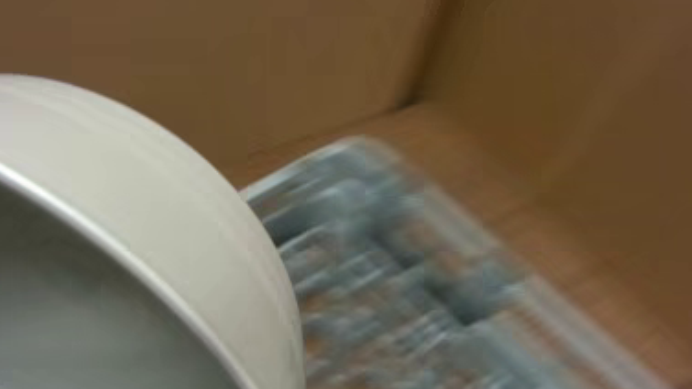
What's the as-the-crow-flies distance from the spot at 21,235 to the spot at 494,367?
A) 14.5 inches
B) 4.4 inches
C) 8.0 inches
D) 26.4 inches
A)
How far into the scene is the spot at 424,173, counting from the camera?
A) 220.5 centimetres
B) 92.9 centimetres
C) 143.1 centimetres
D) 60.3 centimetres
D)
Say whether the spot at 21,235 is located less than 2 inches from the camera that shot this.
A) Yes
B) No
B)
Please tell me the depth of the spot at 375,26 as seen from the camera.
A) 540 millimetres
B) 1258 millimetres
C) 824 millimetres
A)
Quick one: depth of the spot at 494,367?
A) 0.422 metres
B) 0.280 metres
A)
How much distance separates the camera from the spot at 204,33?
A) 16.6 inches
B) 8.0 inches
A)
